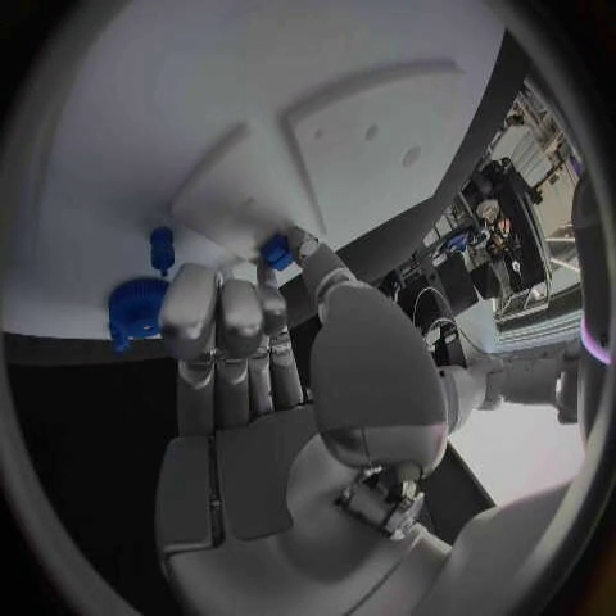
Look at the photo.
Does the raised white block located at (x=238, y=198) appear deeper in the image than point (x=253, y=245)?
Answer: No
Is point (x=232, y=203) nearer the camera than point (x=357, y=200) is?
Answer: Yes
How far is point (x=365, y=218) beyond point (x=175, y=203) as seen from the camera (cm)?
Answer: Around 10.2 cm
